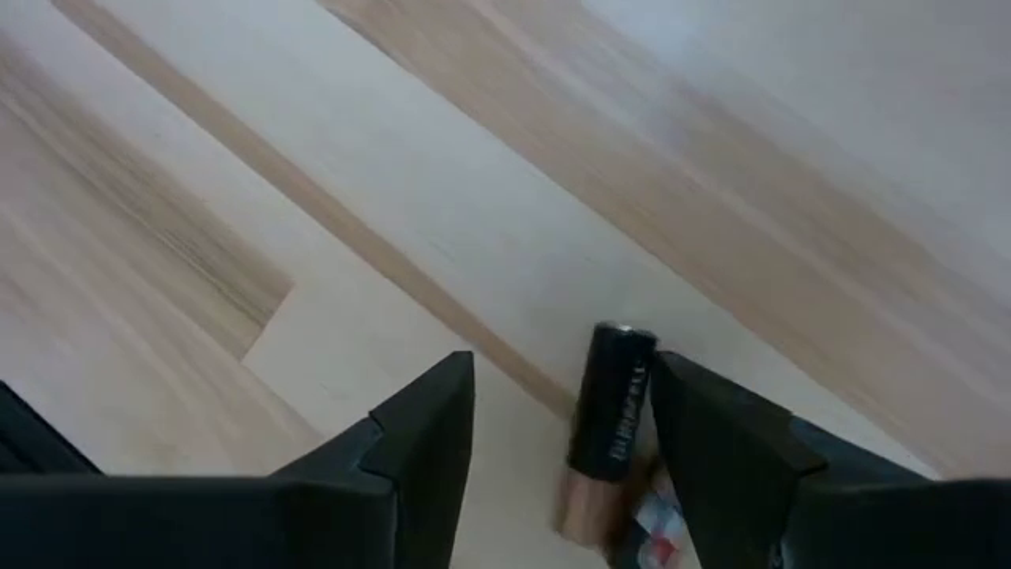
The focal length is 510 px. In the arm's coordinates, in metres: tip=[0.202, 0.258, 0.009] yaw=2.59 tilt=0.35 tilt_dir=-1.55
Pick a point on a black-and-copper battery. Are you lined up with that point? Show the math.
Black-and-copper battery: at (607, 419)
Spot straight below the gripper: (570, 355)
Error right in the picture ≈ 0.009 m
Error up in the picture ≈ -0.012 m
Picture right, in the arm's axes = (cos(yaw), sin(yaw)) = (cos(2.59), sin(2.59)) = (-0.852, 0.524)
Picture up, in the arm's axes = (-sin(yaw), cos(yaw)) = (-0.524, -0.852)
Move = error right × picture right + error up × picture up = 0.009 × (-0.852, 0.524) + (-0.012) × (-0.524, -0.852) = (-0.001, 0.015) m
Goal = tip + move = (0.202, 0.258) + (-0.001, 0.015) = (0.201, 0.273) m
Length of the move = √((-0.001)² + 0.015²) = 0.015 m
Lined up (within 0.02 m)? 0.015 < 0.02, so yes
